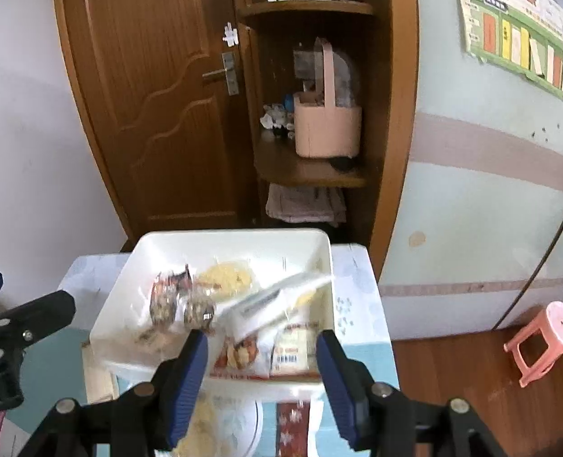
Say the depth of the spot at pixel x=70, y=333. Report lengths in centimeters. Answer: 37.5 centimeters
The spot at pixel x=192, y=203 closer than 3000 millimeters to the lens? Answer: Yes
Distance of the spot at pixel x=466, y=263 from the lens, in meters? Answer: 0.746 meters
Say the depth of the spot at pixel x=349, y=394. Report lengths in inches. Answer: 2.8 inches
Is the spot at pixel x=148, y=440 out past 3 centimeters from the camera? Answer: Yes
